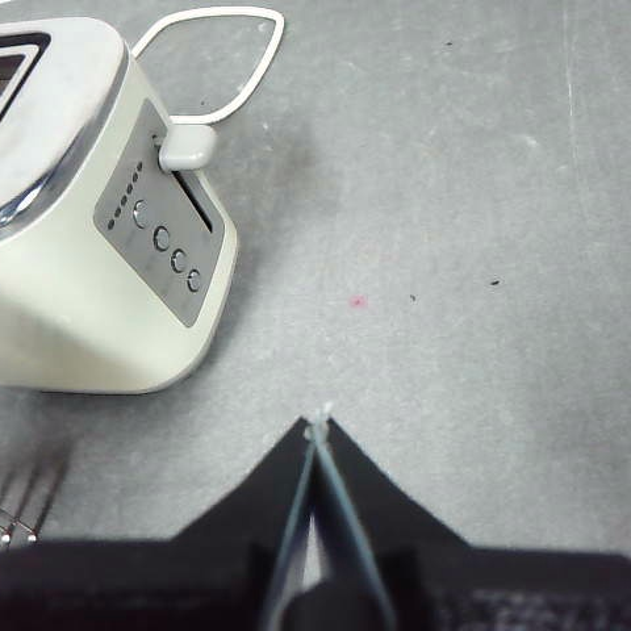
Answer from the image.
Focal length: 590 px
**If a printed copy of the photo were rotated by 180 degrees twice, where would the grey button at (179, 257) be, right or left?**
Left

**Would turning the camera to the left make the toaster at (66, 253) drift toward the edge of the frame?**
No

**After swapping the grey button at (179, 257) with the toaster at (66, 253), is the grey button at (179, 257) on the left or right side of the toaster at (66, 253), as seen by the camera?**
Left

